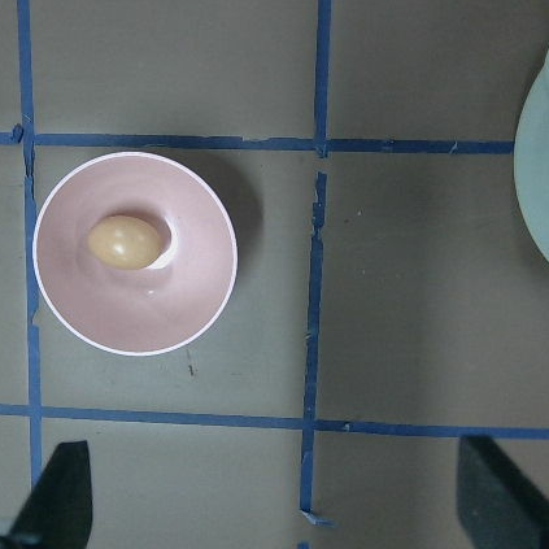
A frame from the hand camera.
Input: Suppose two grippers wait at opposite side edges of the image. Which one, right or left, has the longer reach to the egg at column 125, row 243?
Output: right
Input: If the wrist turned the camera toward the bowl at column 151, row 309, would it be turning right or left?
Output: left
